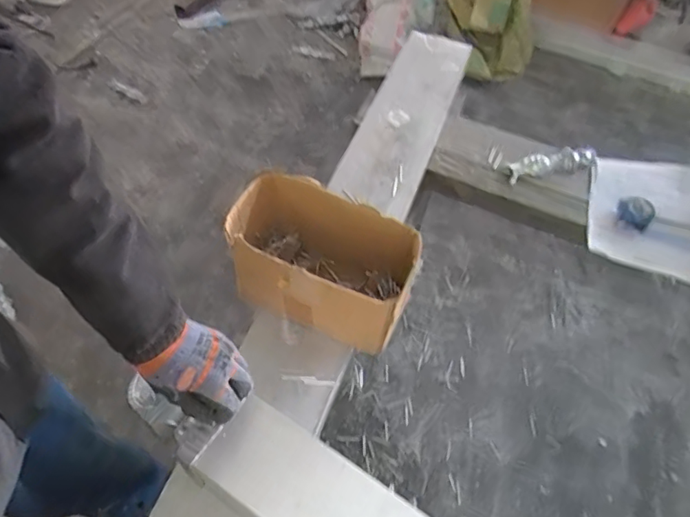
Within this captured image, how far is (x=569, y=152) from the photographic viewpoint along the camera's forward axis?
1075 mm

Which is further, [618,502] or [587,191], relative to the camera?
[618,502]

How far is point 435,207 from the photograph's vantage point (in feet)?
5.523

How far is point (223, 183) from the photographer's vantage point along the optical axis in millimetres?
1727

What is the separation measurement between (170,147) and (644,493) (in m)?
1.706

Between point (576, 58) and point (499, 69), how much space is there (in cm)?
31.6

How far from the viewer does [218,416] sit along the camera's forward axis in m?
0.581

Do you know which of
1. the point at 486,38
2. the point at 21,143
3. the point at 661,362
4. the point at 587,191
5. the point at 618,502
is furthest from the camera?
the point at 486,38

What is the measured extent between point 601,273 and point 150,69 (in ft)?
5.763

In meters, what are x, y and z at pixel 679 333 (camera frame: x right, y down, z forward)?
(0.940, 0.210, 1.510)

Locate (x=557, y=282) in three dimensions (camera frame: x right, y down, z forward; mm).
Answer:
(642, 72, 1619)

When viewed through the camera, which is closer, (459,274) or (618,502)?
(618,502)

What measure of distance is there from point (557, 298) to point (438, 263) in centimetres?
36.0

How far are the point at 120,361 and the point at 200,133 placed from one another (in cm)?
86.3

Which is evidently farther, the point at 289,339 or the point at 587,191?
the point at 587,191

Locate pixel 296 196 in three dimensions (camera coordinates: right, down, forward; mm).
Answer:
(-71, -91, 787)

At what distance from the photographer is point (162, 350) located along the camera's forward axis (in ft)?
1.679

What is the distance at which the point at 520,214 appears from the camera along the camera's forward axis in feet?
3.475

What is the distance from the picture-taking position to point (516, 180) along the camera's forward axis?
105.3cm

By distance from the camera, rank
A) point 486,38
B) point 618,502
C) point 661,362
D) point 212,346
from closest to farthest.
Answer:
point 212,346 < point 618,502 < point 661,362 < point 486,38

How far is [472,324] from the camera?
59.80 inches

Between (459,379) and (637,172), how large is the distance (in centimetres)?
67.5

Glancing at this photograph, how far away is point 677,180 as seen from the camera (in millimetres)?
1062
